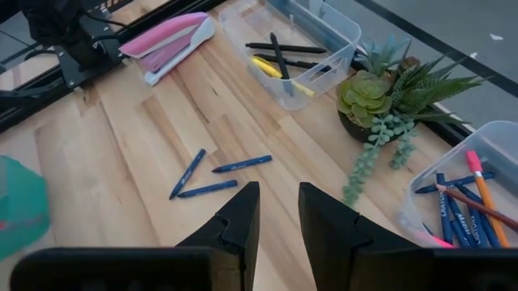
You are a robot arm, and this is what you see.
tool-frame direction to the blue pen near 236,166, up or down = down
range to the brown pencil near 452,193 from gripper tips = 280mm
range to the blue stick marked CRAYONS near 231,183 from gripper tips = 266mm
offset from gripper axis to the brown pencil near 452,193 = 209mm right; 96mm down
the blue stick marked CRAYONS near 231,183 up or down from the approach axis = down
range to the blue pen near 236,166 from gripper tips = 273mm
